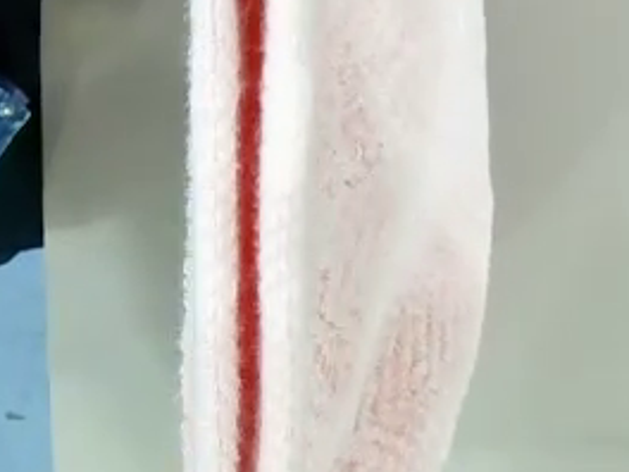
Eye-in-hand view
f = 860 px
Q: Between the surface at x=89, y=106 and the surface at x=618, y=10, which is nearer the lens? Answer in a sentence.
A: In this photo, of the surface at x=618, y=10 and the surface at x=89, y=106, the one closer to the camera is the surface at x=618, y=10.
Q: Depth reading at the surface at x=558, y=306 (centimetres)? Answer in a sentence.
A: The picture puts the surface at x=558, y=306 at a depth of 50.0 centimetres.
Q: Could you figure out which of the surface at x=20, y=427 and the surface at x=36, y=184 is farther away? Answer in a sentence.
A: Of the surface at x=20, y=427 and the surface at x=36, y=184, the more remote from the camera is the surface at x=20, y=427.
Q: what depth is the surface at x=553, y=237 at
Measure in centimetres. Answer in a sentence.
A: The camera sees the surface at x=553, y=237 at a depth of 49.6 centimetres.
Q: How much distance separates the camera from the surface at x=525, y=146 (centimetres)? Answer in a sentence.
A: Looking through the camera, the surface at x=525, y=146 is about 49.5 centimetres away.
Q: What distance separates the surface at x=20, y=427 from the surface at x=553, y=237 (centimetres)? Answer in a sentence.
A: As the crow flies, the surface at x=20, y=427 to the surface at x=553, y=237 is 149.3 centimetres.
